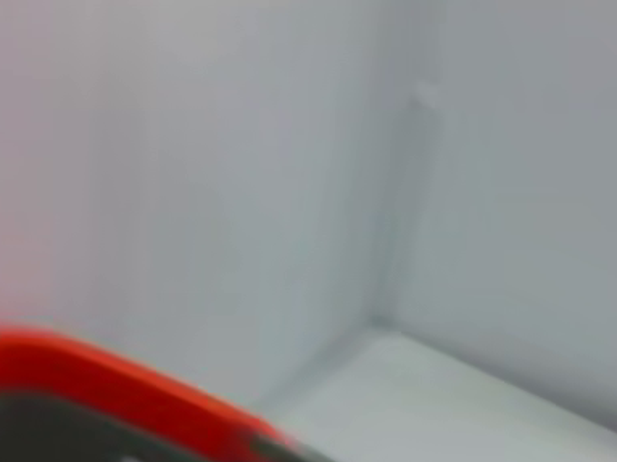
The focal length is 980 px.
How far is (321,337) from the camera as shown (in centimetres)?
83.1

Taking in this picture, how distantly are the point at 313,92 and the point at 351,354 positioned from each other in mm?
241

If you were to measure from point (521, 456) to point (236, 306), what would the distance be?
0.810 ft

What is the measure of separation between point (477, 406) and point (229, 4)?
15.58 inches

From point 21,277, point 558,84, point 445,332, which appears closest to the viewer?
point 21,277

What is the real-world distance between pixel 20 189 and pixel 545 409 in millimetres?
507

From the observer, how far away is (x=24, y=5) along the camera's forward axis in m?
0.410

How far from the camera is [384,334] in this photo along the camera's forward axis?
855 millimetres

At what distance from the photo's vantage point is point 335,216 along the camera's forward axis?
0.787m

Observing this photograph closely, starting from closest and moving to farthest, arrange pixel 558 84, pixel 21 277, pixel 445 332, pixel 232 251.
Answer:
1. pixel 21 277
2. pixel 232 251
3. pixel 558 84
4. pixel 445 332

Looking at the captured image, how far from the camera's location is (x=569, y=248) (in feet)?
2.592

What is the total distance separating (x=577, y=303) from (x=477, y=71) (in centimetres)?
20.7

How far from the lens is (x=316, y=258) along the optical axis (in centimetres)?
77.6

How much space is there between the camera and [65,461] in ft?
1.376

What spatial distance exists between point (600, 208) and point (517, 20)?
0.523ft

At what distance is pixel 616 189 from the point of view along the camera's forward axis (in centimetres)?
76.1

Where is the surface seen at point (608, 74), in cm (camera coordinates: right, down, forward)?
(22.4, -11.7, 73.8)

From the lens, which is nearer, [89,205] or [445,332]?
[89,205]

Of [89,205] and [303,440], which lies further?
[303,440]

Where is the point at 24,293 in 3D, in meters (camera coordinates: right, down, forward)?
(-0.133, 0.030, 0.468)

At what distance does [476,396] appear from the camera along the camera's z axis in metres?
0.792

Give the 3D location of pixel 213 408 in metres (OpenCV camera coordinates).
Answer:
(-0.038, 0.070, 0.388)

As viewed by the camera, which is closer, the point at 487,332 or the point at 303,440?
the point at 303,440
